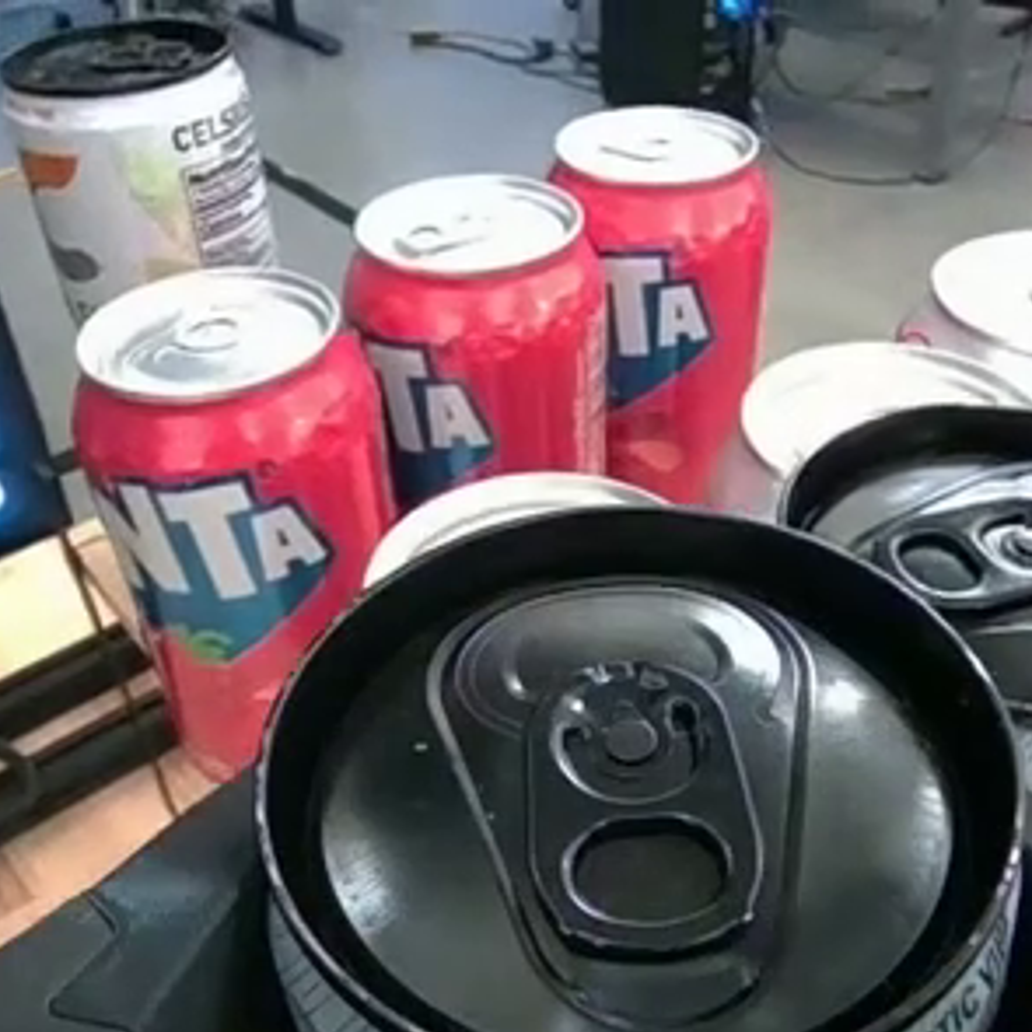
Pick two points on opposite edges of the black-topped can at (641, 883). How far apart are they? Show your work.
True span ≈ 5.0 cm
Endpoints: (274, 883), (1016, 883)
Span in pixels = 1016 - 274 = 742 px
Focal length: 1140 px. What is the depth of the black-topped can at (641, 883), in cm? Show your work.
Depth = focal length × true span / span in pixels = 1140 × 5.0 / 742 = 7.7 cm
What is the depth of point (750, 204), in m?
0.298
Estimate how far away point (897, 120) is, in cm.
324.7
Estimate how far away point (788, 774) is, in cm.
8.2
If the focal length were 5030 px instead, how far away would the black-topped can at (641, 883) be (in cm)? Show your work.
Depth = focal length × true span / span in pixels = 5030 × 5.0 / 742 = 33.9 cm
